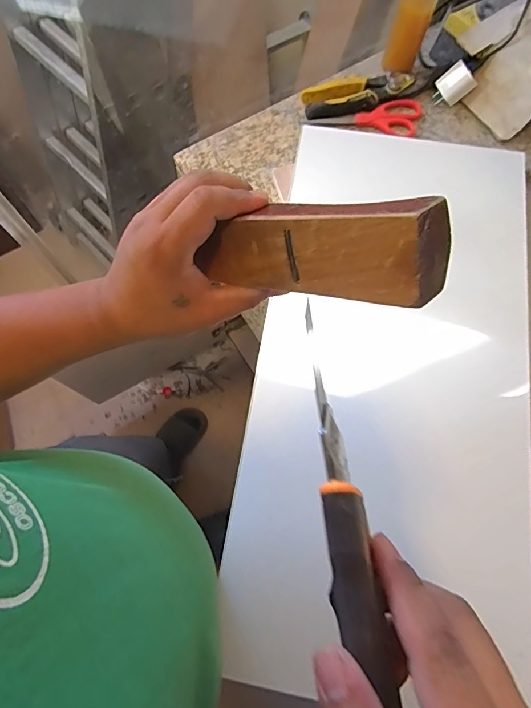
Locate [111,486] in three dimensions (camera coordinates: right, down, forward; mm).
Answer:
(-119, 102, 325)

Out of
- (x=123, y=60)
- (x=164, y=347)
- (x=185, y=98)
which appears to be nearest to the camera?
(x=123, y=60)

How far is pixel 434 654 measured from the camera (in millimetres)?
166

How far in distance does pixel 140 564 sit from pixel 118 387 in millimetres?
972

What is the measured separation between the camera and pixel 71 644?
20.8 centimetres

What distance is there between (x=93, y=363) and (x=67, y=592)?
0.933m

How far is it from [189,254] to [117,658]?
0.743 ft

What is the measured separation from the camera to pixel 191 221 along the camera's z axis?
246 mm

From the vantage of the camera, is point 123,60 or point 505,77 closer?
point 505,77

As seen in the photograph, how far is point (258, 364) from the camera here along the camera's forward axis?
0.486m

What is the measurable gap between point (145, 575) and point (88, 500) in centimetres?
6.3

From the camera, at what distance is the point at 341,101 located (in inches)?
24.75

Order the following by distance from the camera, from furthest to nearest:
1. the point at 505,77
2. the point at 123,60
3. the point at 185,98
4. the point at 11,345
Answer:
the point at 185,98, the point at 123,60, the point at 505,77, the point at 11,345

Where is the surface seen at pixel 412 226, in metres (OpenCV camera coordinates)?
(0.067, -0.059, 0.197)

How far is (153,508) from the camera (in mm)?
345

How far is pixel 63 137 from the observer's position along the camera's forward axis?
116.3 centimetres

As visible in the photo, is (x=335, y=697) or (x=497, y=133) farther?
(x=497, y=133)

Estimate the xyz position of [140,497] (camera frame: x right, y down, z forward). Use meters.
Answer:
(-0.102, 0.116, 0.345)

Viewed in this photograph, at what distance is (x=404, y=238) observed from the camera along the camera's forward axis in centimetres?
20.2

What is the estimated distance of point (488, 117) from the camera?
0.637m

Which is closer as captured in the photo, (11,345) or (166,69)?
(11,345)

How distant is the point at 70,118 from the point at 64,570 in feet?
4.146

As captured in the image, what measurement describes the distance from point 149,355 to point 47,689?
0.996 m
